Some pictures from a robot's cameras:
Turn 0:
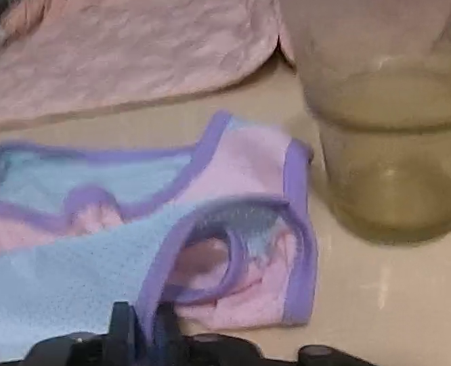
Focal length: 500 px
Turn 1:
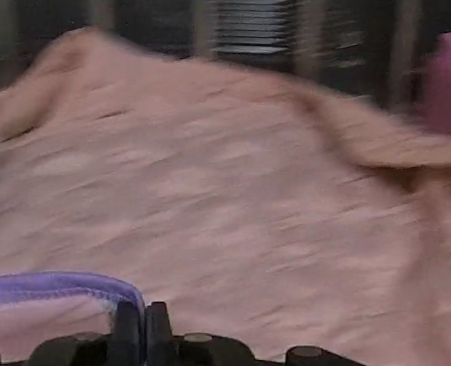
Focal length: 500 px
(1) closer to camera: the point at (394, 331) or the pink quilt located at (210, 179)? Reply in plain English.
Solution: That's the point at (394, 331).
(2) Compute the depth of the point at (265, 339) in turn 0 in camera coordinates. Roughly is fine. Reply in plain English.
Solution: 16 cm, roughly.
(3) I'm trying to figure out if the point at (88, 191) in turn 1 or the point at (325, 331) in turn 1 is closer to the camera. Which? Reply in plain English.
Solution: The point at (325, 331) in turn 1 is closest.
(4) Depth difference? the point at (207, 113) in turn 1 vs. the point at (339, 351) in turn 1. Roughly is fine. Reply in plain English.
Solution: 29 cm behind.
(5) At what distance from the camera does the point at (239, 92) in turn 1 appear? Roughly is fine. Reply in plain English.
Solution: I'd estimate 62 cm.
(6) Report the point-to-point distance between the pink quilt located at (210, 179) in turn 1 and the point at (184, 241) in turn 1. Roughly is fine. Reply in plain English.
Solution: That's roughly 10 cm.
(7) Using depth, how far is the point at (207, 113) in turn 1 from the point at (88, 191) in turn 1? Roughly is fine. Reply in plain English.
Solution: About 20 cm.
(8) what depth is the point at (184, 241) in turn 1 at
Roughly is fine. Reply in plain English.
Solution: 40 cm.
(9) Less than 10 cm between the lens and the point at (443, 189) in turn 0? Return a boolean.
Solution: false
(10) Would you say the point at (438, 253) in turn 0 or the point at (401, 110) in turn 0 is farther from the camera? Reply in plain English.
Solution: The point at (438, 253) in turn 0, it's more distant.
